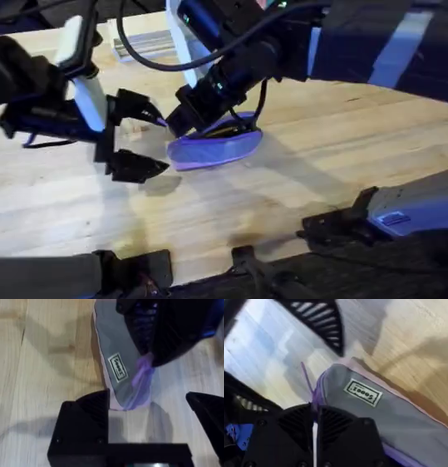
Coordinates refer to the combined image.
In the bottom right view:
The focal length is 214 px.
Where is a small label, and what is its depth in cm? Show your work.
Pixel: (363, 392)
Opposite edges: (348, 383), (378, 400)
Span in the image = √((378 − 348)² + (400 − 383)²) = 34 px
True span ≈ 3.9 cm
Distance = focal length × true span / span in the image = 214 × 3.9 / 34 = 24.5 cm
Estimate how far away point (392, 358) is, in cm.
28.3
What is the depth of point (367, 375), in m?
0.260
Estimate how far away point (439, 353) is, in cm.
25.6
